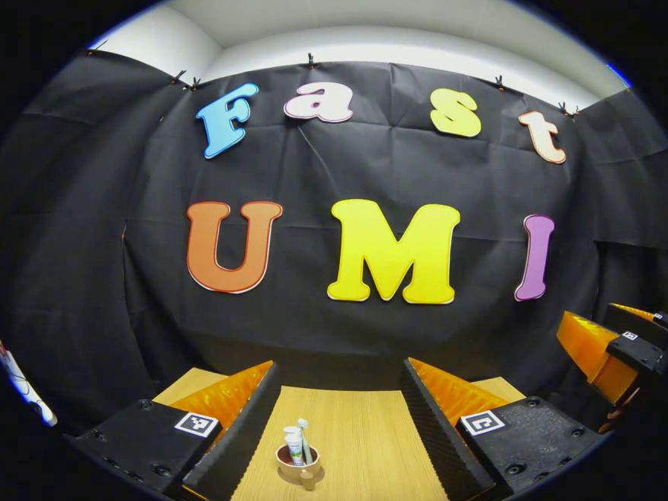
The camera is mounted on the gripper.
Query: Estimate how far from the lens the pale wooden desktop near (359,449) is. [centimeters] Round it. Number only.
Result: 37
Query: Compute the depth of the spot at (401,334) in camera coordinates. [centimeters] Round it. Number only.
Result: 58
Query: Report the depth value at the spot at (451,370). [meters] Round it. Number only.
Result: 0.58
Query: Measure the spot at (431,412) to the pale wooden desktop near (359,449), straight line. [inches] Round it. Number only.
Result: 20
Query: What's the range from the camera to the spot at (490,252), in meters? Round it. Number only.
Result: 0.57
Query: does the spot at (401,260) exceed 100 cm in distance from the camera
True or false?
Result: false
